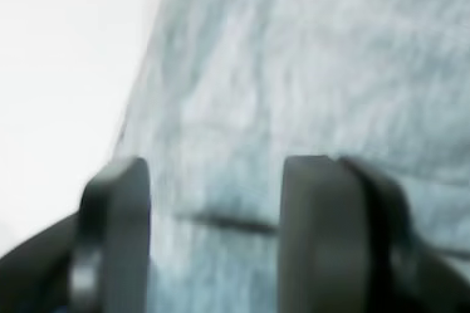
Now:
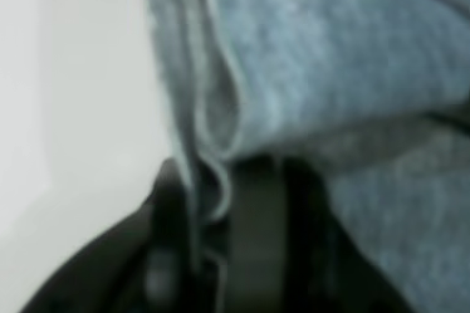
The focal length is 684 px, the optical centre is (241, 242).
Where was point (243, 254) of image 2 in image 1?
moved
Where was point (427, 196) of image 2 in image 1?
out of view
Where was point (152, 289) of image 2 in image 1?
on the gripper
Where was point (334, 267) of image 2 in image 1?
on the gripper
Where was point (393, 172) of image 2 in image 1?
out of view
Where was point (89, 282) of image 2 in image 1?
on the gripper
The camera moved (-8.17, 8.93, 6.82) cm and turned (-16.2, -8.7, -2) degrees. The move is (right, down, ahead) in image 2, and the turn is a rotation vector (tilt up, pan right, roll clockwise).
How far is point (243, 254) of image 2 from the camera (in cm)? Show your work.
Match in image 1: it moved, so can't triangulate
Depth by eye: about 9.1 cm
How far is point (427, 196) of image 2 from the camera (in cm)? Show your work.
Match in image 1: out of view, so can't triangulate
Depth by eye: about 12.2 cm
